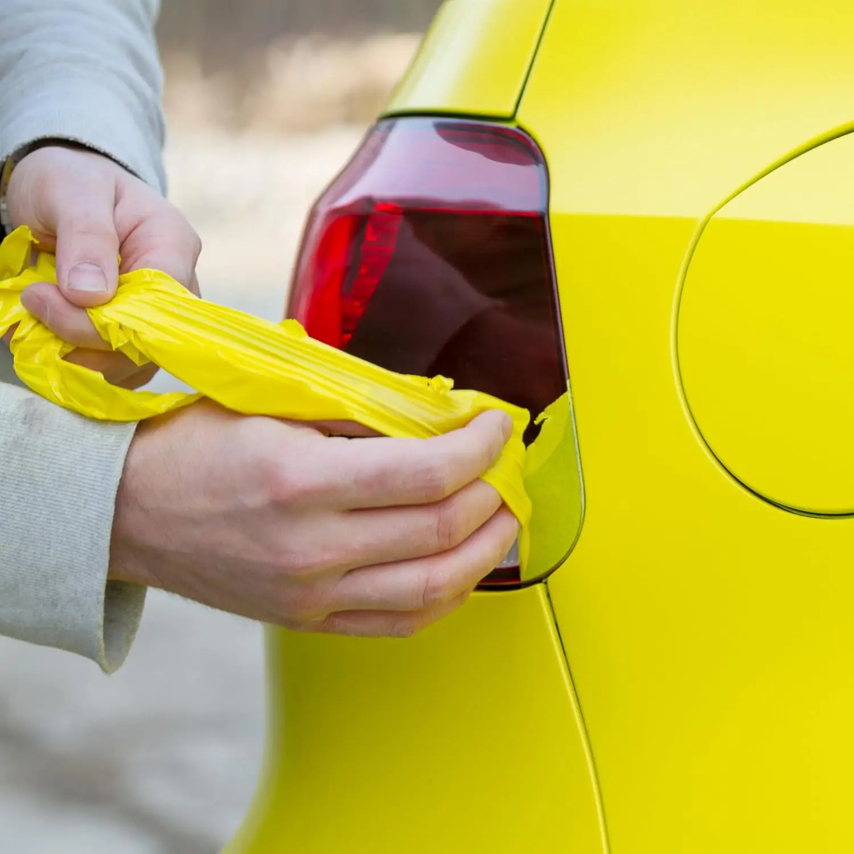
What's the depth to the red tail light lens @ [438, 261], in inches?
30.1 in.
